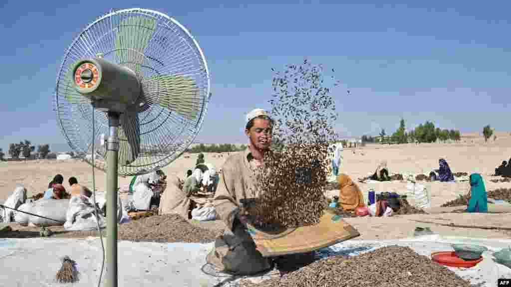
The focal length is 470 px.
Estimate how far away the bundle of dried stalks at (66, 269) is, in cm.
386.9
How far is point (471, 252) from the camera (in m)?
4.18
